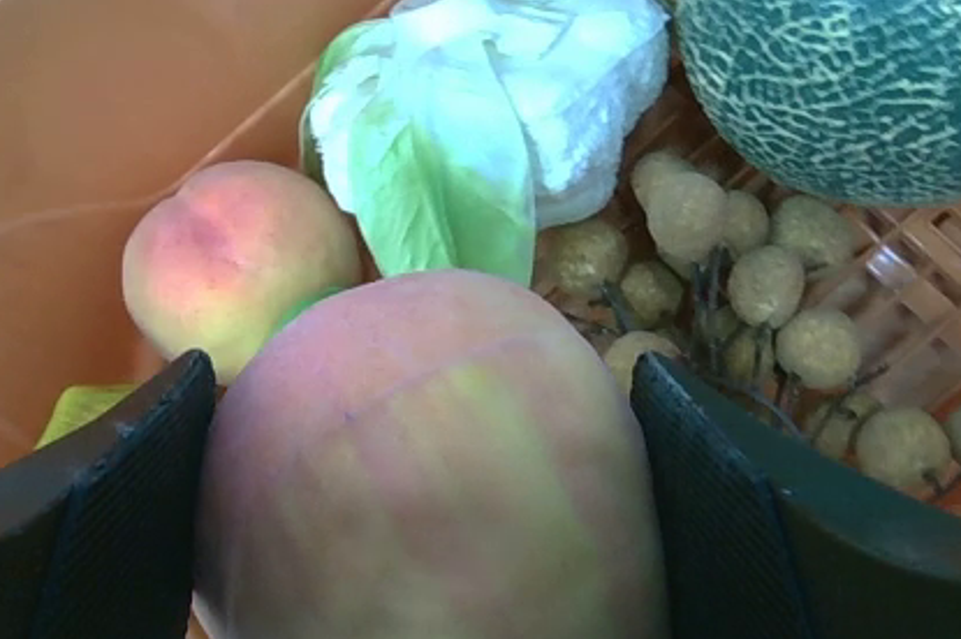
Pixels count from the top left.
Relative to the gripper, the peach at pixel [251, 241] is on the left.
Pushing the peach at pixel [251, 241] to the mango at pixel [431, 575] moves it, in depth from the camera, closer
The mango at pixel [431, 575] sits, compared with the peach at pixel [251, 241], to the right in the photo.
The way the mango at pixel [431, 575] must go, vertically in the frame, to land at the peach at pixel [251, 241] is up.
